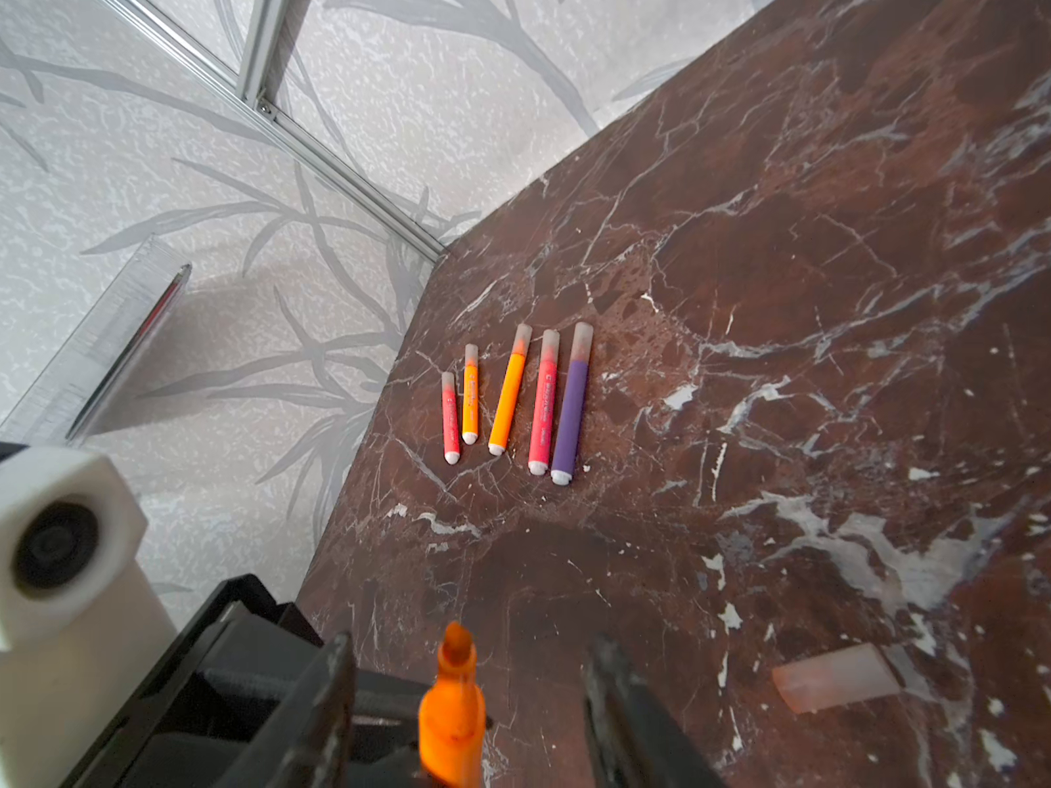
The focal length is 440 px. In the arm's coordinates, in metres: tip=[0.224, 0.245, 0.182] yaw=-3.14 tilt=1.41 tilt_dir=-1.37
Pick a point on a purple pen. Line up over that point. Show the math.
Purple pen: at (582, 343)
Going straight down, the gripper lands at: (458, 651)
Offset right in the picture: about -0.021 m (measured parallel to the ground, though from here the point appears right of the landing spot)
Offset up in the picture: about 0.268 m
Picture right, in the arm's axes = (cos(yaw), sin(yaw)) = (cos(-3.14), sin(-3.14)) = (-1.000, -0.002)
Picture up, in the arm's axes = (-sin(yaw), cos(yaw)) = (0.002, -1.000)
Move = offset right * picture right + offset up * picture up = -0.021 * (-1.000, -0.002) + 0.268 * (0.002, -1.000) = (0.022, -0.268) m
New position = tip + move = (0.224, 0.245) + (0.022, -0.268) = (0.246, -0.023) m
Distance to move = sqrt(0.022^2 + (-0.268)^2) = 0.269 m
Lined up before moving (within 0.02 m)? 0.269 >= 0.02, so no
